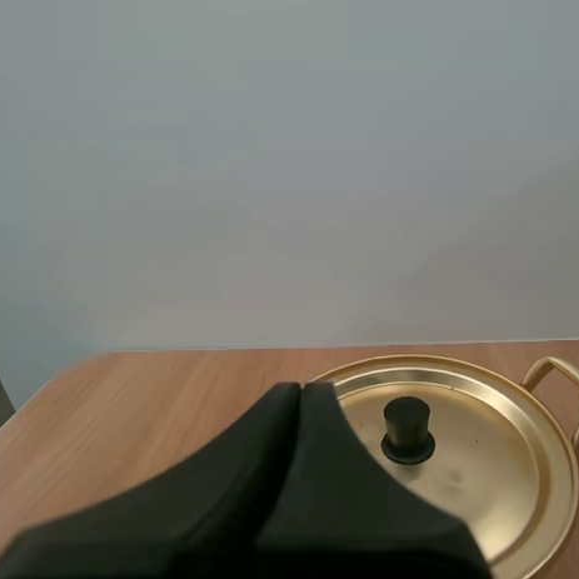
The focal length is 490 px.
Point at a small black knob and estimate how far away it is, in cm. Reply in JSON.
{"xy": [407, 443], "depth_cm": 23.9}
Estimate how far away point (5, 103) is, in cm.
38.6
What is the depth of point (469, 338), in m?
0.46
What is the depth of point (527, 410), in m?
0.26
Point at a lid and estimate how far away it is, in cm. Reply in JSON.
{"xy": [470, 442], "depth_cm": 25.2}
